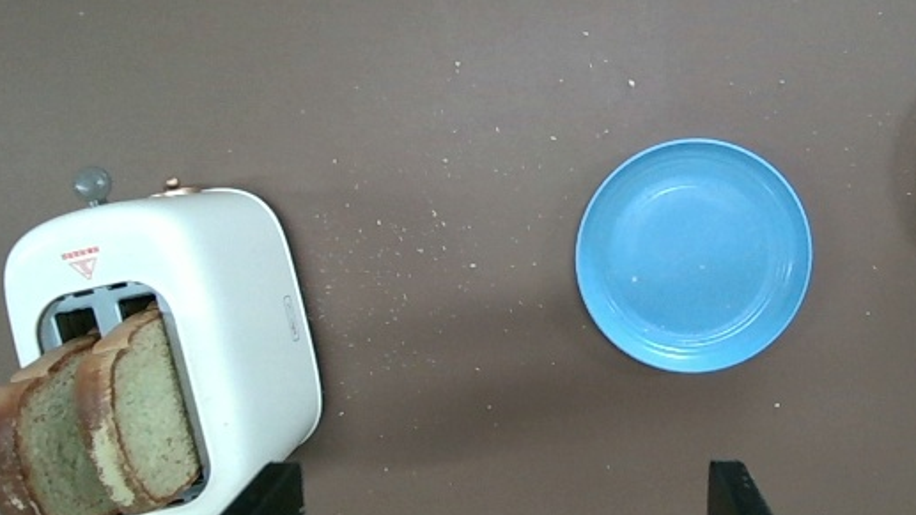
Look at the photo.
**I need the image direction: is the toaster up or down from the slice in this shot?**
up

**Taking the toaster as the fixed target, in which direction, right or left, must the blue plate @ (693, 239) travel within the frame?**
left

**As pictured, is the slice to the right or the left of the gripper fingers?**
left

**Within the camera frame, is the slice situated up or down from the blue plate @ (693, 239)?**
down

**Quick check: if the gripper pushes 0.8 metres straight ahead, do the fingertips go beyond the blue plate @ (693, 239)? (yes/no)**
yes

